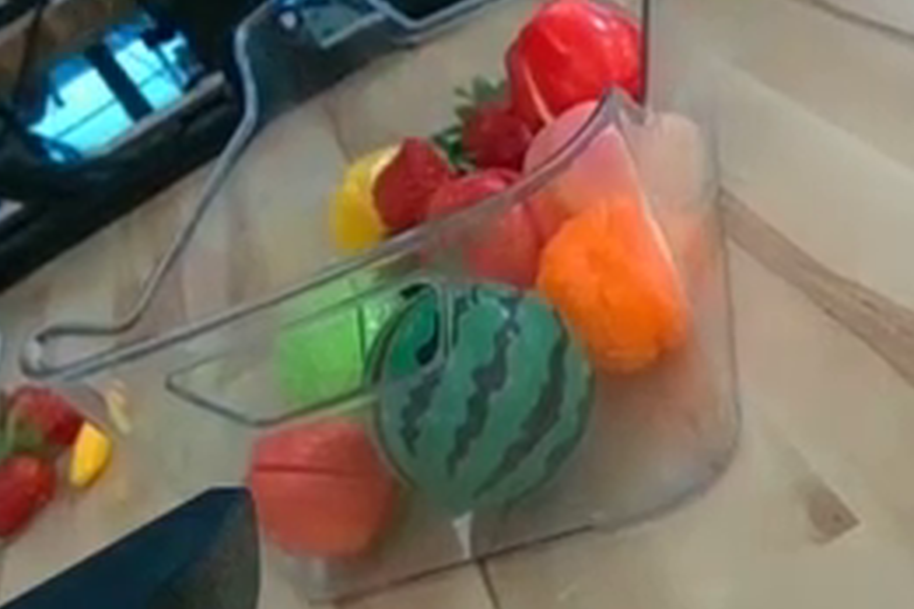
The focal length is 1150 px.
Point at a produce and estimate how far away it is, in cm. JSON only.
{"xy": [327, 491], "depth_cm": 31.5}
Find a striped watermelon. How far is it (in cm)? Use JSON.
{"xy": [481, 414], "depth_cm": 28.7}
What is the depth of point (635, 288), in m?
0.318
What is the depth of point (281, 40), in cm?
72.7
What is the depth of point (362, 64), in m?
0.713
